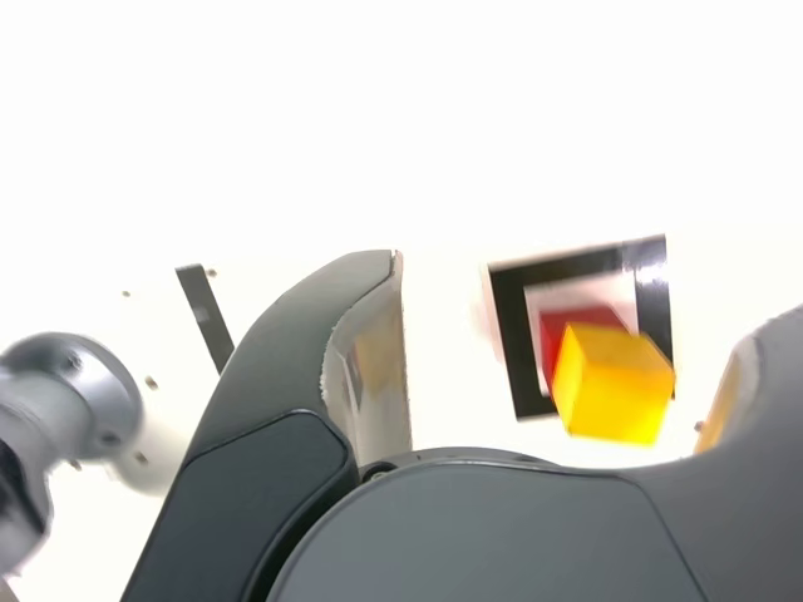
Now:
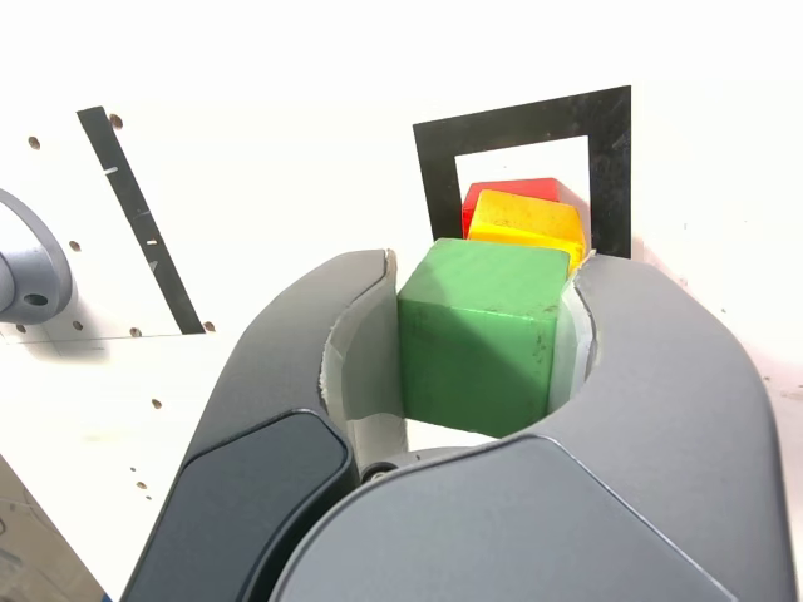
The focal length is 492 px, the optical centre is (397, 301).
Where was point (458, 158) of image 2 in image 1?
[526, 288]
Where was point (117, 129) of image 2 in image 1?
[211, 278]
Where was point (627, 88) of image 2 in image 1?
[663, 235]
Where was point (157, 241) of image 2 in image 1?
hidden
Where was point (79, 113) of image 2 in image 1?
[178, 270]
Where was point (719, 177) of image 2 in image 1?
[737, 296]
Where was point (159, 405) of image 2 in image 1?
hidden
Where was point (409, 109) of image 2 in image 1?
[485, 256]
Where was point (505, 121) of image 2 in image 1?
[565, 262]
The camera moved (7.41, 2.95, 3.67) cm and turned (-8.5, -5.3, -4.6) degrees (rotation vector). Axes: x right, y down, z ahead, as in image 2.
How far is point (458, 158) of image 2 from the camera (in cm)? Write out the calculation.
Match in image 1: (526, 288)
Lens distortion: small
Without the rotation = (526, 288) rotated by (8.5, 5.3, 4.6) degrees = (582, 225)
Disparity in x = 582 − 458 = 124 px
Pixels from centre = 582 − 397 = 185 px
Depth = (focal length × move right − pixels from centre × move ahead) / disparity = (492 × 7.41 − 185 × 3.67) / 124 = (3645.72 − 678.95) / 124 = 2966.77 / 124 = 23.9 cm
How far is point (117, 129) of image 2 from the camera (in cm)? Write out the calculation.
Match in image 1: (211, 278)
Lens distortion: small
Without the rotation = (211, 278) rotated by (8.5, 5.3, 4.6) degrees = (264, 193)
Disparity in x = 264 − 117 = 147 px
Pixels from centre = 264 − 397 = -133 px
Depth = (focal length × move right − pixels from centre × move ahead) / disparity = (492 × 7.41 − (-133) × 3.67) / 147 = (3645.72 − (-488.11)) / 147 = 4133.83 / 147 = 28.1 cm
